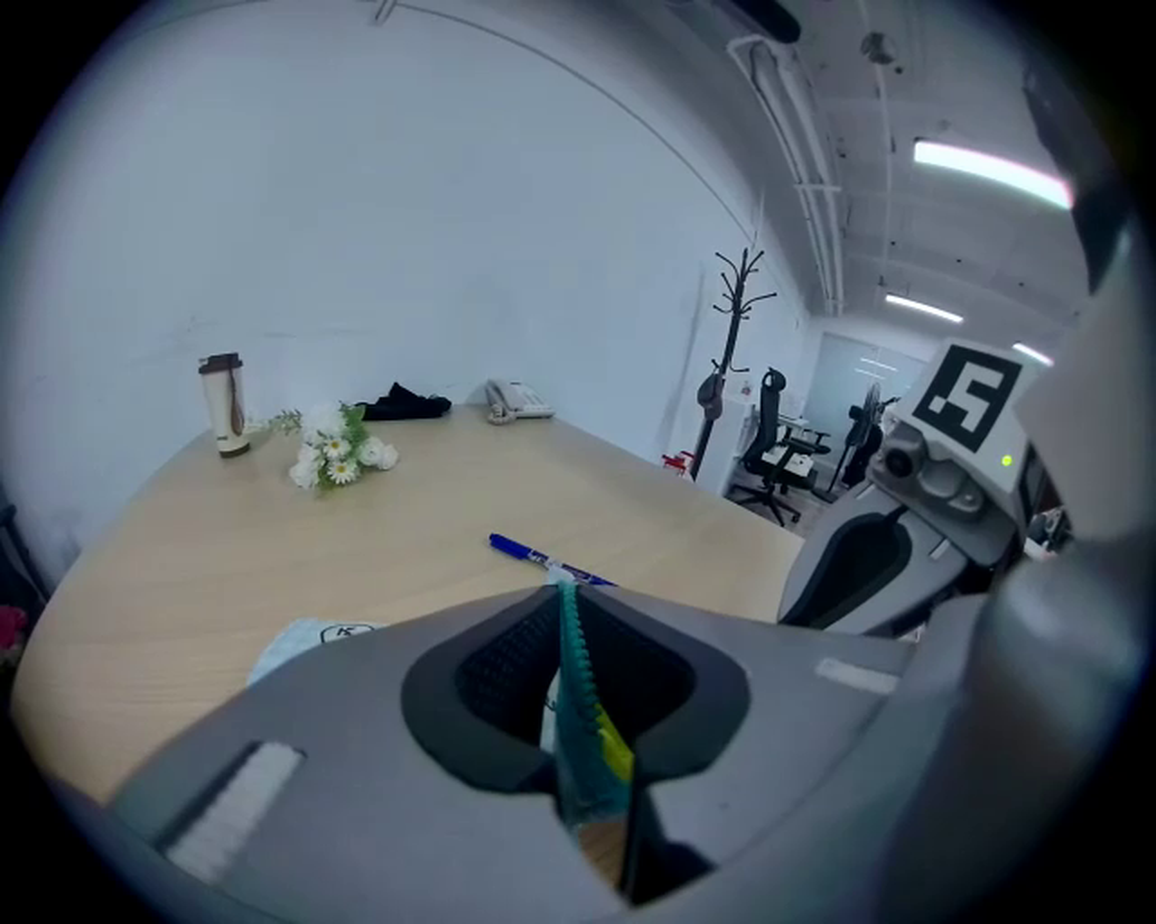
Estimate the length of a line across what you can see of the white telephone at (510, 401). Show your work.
Actual size: about 17.3 cm
Endpoints: (488, 401), (544, 401)
Size in the image = 544 - 488 = 56 px
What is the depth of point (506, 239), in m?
0.71
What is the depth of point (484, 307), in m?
0.76
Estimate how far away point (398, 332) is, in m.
0.63
